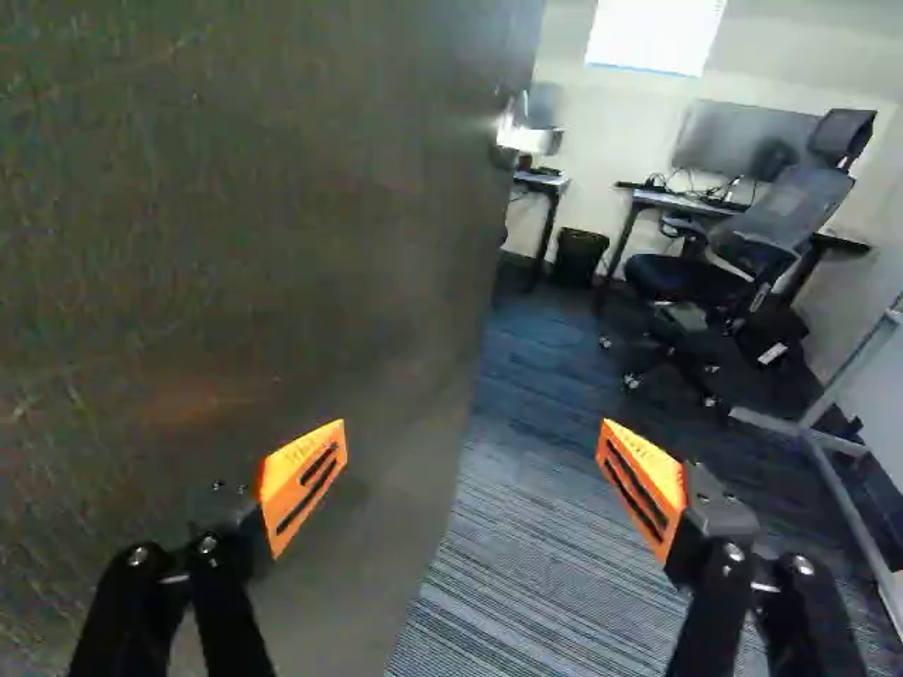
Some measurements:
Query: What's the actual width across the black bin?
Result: 0.32m.
